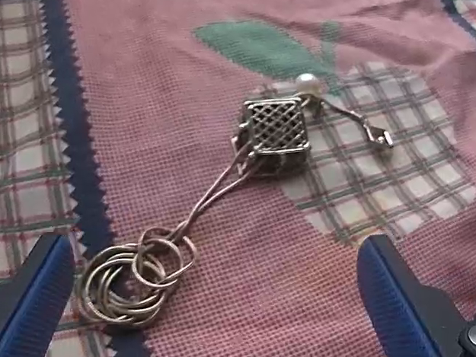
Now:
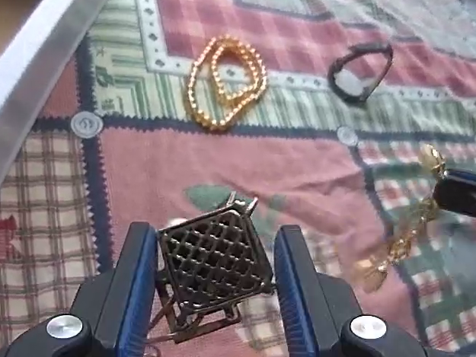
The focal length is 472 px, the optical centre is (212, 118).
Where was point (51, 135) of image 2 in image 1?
[0, 2]
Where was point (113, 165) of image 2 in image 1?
[84, 16]
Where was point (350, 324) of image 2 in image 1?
on the gripper
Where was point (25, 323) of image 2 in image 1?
out of view
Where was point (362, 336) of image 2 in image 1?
on the gripper
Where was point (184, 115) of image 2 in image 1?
out of view
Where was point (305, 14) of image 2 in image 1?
out of view
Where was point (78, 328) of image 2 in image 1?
on the gripper
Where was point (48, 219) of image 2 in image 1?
out of view
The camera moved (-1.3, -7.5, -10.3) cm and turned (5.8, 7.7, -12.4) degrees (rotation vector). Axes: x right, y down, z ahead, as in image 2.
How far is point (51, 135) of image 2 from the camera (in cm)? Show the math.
Match in image 1: (0, 2)
Lens distortion: too large to triangulate
Depth by eye ≈ 31.4 cm
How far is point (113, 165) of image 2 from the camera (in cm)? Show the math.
Match in image 1: (84, 16)
Lens distortion: too large to triangulate
Depth by eye ≈ 31.9 cm
